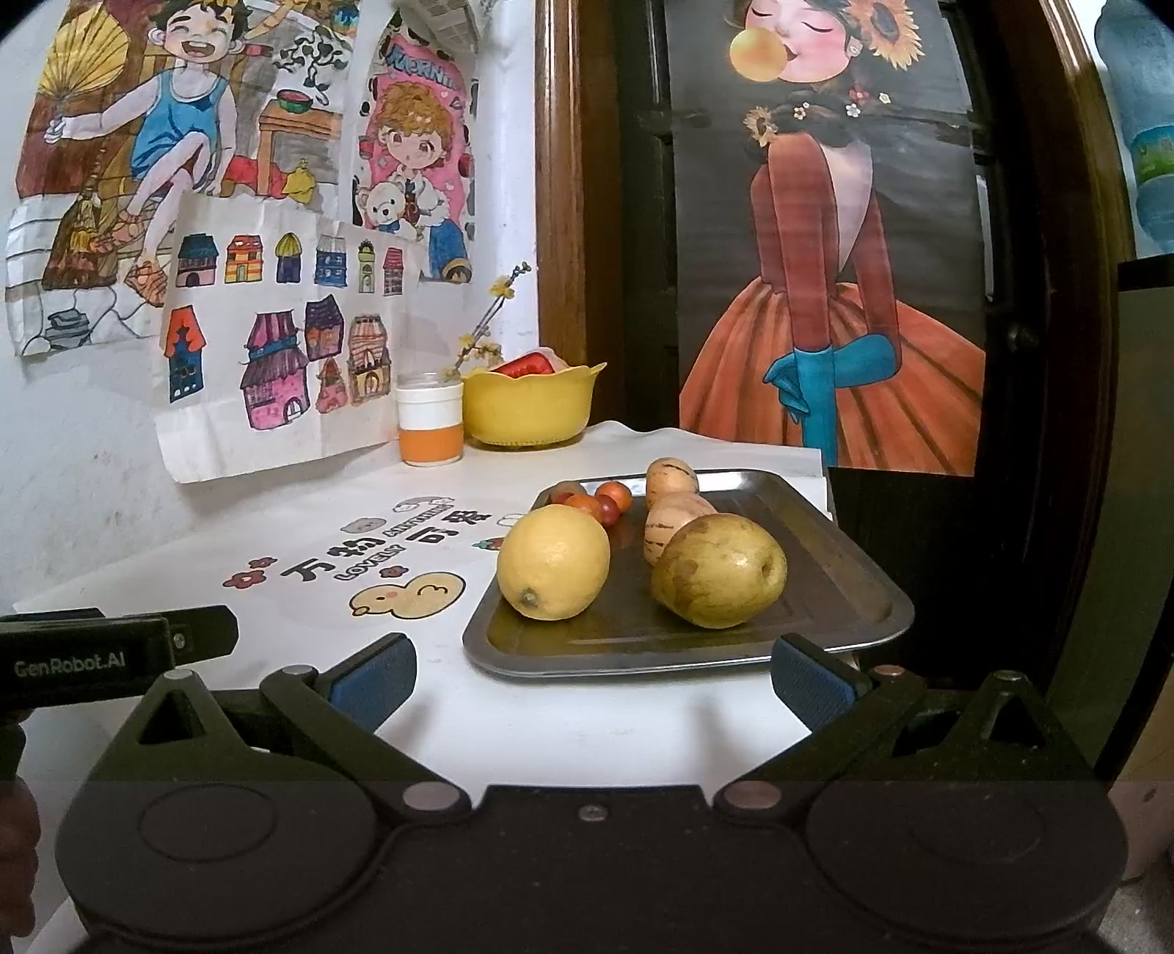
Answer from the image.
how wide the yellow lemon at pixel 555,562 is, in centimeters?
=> 5.2 cm
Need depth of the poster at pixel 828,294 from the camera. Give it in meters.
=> 0.861 m
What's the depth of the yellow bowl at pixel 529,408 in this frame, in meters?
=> 0.651 m
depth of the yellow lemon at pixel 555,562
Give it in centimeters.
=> 24.8 cm
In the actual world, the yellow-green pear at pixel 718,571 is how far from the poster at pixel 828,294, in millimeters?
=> 844 mm
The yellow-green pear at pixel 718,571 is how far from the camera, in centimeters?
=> 21.7 cm
